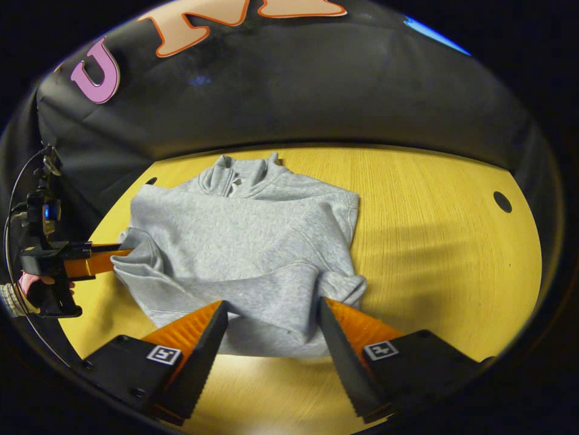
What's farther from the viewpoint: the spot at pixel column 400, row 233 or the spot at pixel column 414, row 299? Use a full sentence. Seen from the camera, of the spot at pixel column 400, row 233 and the spot at pixel column 414, row 299 the further one is the spot at pixel column 400, row 233.
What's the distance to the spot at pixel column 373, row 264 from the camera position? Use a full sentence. The distance from the camera to the spot at pixel column 373, row 264 is 0.188 m.
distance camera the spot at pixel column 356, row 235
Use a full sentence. The photo places the spot at pixel column 356, row 235 at a depth of 0.217 m.
